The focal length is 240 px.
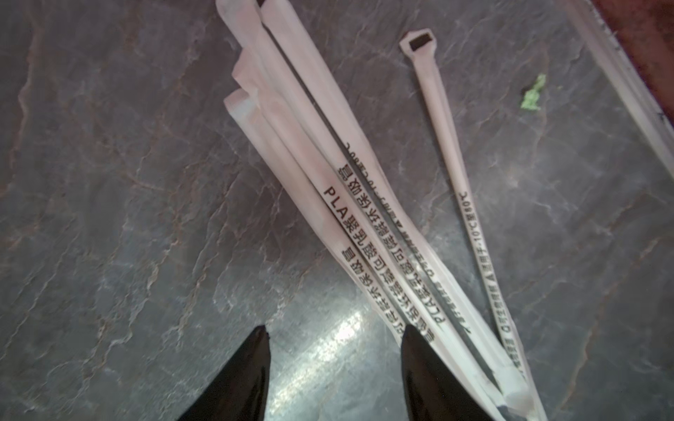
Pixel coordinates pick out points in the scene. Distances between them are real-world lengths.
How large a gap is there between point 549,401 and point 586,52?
0.177m

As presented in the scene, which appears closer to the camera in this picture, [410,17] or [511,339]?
[410,17]

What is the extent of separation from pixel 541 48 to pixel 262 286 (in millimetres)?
173

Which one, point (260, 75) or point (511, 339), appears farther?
point (511, 339)

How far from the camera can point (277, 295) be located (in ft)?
0.405

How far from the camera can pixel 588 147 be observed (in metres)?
0.118

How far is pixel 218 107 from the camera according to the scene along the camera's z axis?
0.110 meters

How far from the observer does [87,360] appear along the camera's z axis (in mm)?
125

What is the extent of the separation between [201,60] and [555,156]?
177mm

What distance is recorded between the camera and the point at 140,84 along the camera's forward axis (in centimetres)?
10.8

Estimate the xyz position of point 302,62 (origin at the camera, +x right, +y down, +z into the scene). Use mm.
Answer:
(-14, -62, 107)

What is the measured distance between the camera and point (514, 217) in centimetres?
12.2

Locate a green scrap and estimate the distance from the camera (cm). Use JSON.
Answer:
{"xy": [532, 94], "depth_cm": 11.4}

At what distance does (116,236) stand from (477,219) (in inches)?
7.14

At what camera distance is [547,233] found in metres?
0.124

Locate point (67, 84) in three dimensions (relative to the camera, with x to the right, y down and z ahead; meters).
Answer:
(-0.120, -0.052, 0.106)

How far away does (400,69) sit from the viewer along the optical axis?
110mm
